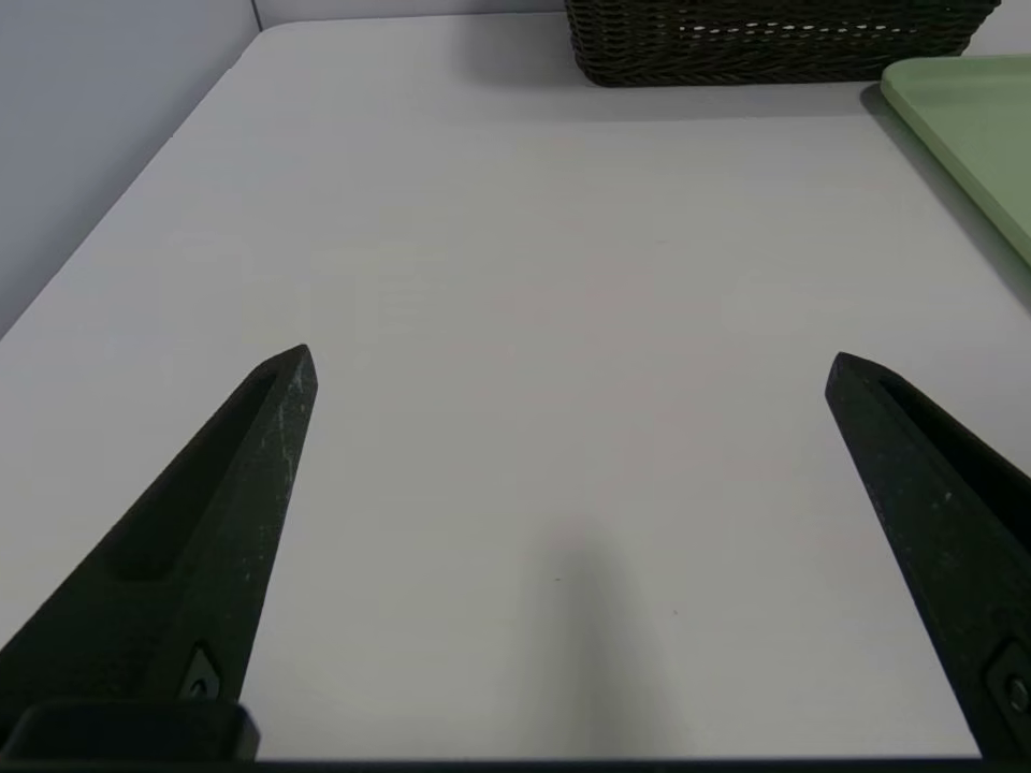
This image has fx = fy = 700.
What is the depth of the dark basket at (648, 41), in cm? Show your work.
Actual size ≈ 23.8 cm
Edges: (572, 42), (968, 42)
Size in the image = 968 − 572 = 396 px
Distance from the camera = focal length × actual size ÷ size in the image = 700 × 23.8 ÷ 396 = 42.1 cm
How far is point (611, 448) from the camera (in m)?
0.23
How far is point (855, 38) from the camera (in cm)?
40.4
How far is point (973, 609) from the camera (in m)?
0.08
